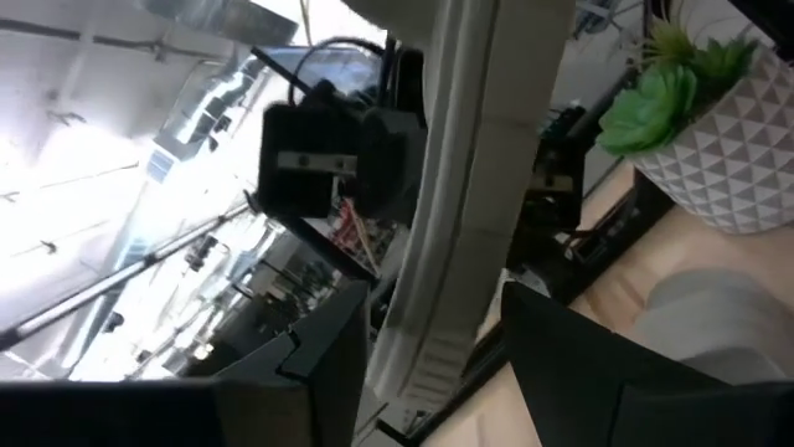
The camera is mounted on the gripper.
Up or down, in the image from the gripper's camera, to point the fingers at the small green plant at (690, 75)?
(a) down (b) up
b
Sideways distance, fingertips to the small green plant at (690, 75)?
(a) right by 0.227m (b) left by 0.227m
a
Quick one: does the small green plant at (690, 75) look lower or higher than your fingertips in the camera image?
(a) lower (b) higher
b
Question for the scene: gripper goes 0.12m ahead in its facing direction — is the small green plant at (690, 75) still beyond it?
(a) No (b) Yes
b
